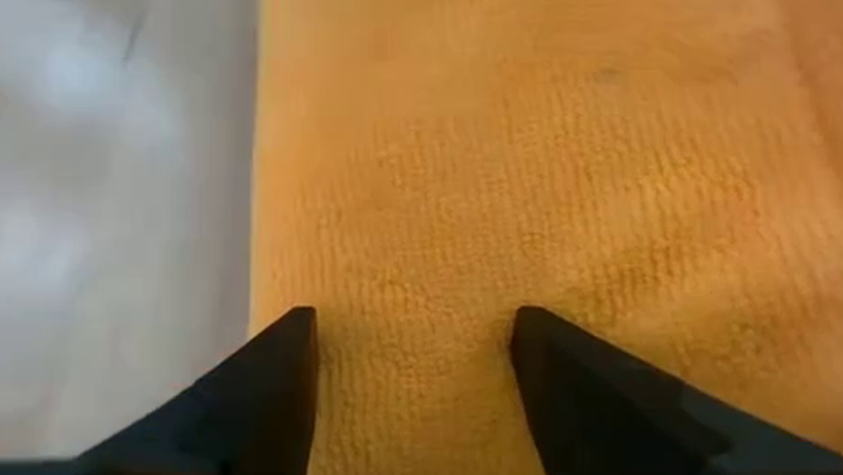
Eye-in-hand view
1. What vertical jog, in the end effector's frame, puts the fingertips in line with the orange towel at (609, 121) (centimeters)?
Up: 3.7 cm.
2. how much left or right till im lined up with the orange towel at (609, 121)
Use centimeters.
Right: 3.8 cm.
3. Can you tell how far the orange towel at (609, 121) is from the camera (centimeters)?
11.8 cm.
